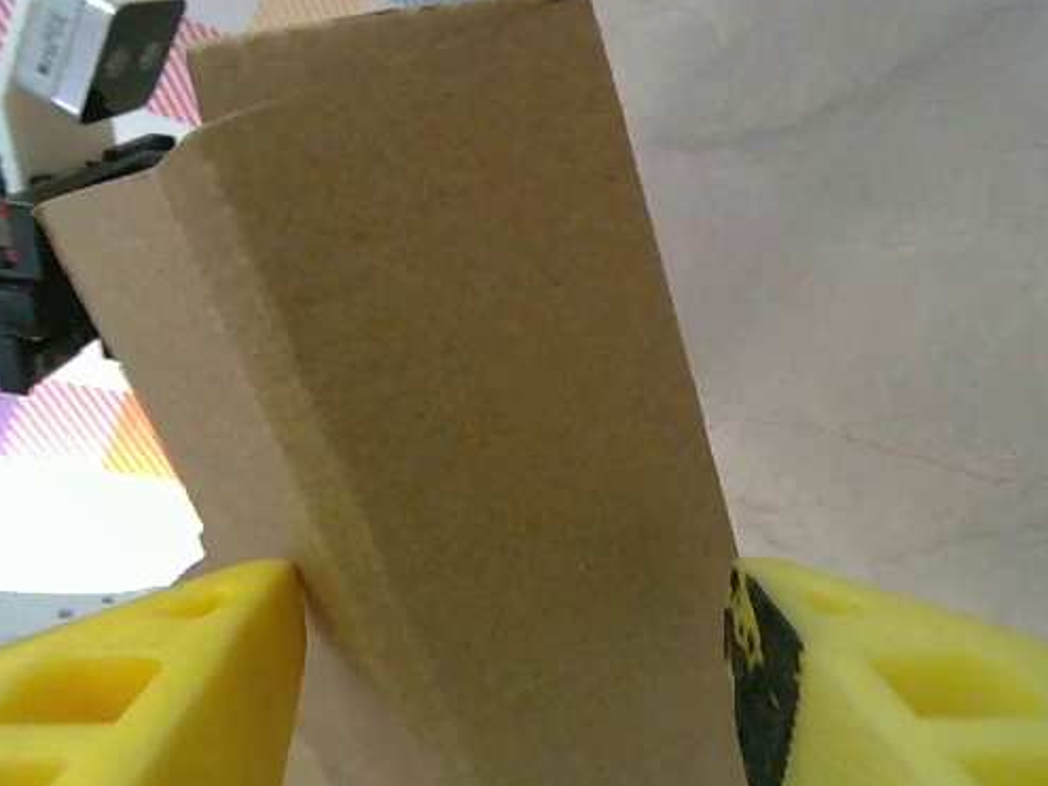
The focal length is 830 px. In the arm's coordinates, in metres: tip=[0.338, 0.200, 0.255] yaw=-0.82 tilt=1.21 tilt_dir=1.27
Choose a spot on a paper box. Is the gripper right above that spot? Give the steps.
Paper box: at (445, 350)
Spot straight below the gripper: (511, 602)
Offset right in the picture ≈ 0.016 m (as if seen from straight overhead; perspective puts the point's pixel left of the landing spot)
Offset up in the picture ≈ 0.020 m
Picture right, in the arm's axes = (cos(yaw), sin(yaw)) = (cos(-0.82), sin(-0.82)) = (0.682, -0.731)
Picture up, in the arm's axes = (-sin(yaw), cos(yaw)) = (0.731, 0.682)
Move = offset right × picture right + offset up × picture up = 0.016 × (0.682, -0.731) + 0.020 × (0.731, 0.682) = (0.026, 0.002) m
Target = tip + move = (0.338, 0.200) + (0.026, 0.002) = (0.364, 0.202) m
Length of the move = √(0.026² + 0.002²) = 0.026 m
Lined up (within 0.02 m)? 0.026 ≥ 0.02, so no
